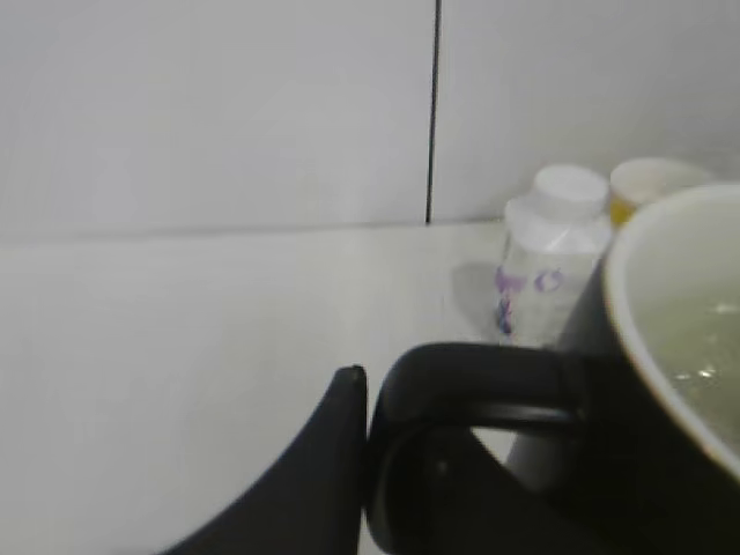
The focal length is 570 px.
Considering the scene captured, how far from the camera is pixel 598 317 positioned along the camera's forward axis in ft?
0.273

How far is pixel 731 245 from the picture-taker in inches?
4.33

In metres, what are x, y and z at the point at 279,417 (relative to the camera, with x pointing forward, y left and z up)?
(0.335, 0.054, -0.094)

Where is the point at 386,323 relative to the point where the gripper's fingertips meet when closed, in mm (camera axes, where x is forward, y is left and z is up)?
(279, -9, -10)

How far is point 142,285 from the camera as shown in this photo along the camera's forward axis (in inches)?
16.98

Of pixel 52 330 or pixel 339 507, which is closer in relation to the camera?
pixel 339 507

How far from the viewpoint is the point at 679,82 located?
0.435 meters

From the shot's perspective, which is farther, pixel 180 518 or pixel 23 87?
pixel 23 87

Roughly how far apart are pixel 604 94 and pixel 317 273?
259mm

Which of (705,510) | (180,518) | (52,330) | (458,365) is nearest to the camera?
(705,510)

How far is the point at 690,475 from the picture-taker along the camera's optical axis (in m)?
0.067

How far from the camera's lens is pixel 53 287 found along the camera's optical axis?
43.0 cm

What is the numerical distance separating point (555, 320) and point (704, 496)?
0.287m

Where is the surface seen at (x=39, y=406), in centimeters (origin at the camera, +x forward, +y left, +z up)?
(34.2, 19.7, -8.8)

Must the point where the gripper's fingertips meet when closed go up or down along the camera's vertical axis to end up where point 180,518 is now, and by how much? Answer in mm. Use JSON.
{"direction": "down", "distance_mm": 95}

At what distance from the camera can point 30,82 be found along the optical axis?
0.402 m

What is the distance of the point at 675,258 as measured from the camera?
0.356ft

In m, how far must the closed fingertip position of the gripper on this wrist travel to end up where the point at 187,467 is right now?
0.228

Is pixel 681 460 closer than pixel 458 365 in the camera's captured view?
Yes

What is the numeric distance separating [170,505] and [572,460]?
262 millimetres

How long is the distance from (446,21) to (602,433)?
36.9cm

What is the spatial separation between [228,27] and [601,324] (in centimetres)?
37.2

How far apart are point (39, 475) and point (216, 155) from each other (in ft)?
0.810

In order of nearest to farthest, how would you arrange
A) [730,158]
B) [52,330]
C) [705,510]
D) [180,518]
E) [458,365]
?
[705,510]
[458,365]
[180,518]
[52,330]
[730,158]

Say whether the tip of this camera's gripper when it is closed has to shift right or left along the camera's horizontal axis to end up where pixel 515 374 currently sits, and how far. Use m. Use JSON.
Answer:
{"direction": "right", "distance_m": 0.020}

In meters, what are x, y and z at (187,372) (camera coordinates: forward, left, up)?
(0.363, 0.116, -0.073)

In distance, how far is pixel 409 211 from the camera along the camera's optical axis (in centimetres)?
48.9
